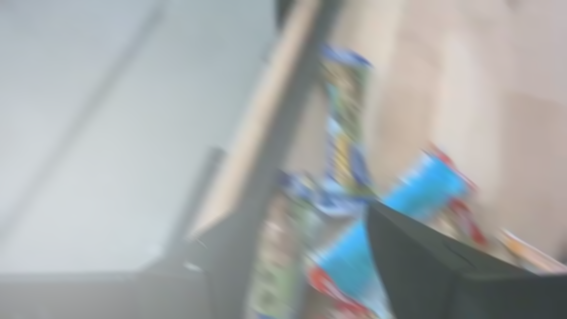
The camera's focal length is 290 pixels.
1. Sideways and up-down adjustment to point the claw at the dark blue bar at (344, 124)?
27mm right, 15mm up
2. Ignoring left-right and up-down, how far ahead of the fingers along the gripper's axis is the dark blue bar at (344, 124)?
86mm
